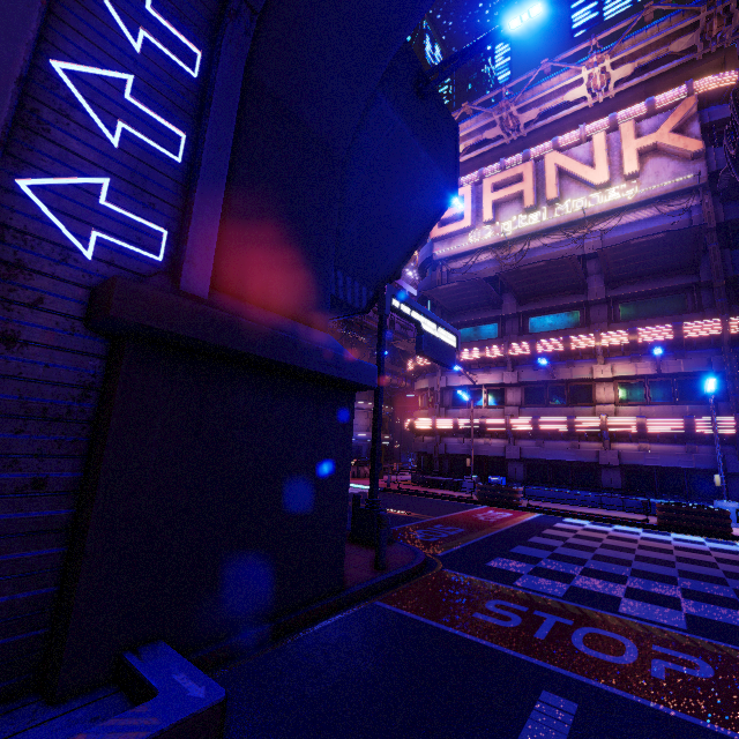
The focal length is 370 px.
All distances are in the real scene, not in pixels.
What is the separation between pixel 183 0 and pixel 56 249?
4192 millimetres

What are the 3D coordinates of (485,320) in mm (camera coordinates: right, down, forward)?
(8195, -3466, 26094)

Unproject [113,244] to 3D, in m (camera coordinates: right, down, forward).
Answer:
(-2.95, -1.44, 4.26)

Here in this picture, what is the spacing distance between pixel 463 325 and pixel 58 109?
25.4 metres

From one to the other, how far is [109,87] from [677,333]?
23.2 m

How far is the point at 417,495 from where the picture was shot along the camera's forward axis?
21625mm

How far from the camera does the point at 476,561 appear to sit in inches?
357

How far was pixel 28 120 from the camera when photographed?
374 centimetres

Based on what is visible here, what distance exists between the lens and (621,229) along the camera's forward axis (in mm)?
21656

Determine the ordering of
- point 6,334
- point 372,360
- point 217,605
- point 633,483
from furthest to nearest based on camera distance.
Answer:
point 372,360 → point 633,483 → point 217,605 → point 6,334

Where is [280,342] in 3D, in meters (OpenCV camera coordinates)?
(-1.27, -0.38, 5.24)

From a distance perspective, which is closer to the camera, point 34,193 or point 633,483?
point 34,193

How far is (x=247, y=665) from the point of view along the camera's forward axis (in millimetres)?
4332

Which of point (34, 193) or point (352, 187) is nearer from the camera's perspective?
point (34, 193)

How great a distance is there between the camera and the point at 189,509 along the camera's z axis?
4.33 metres

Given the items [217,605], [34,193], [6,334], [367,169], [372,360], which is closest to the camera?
[6,334]

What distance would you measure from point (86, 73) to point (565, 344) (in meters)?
22.6

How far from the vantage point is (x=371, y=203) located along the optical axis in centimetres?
1060

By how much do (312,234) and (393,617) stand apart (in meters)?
6.69

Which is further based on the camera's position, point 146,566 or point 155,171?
point 155,171

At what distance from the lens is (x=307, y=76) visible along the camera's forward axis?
677 centimetres

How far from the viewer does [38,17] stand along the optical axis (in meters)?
3.69

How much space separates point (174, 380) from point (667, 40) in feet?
96.4
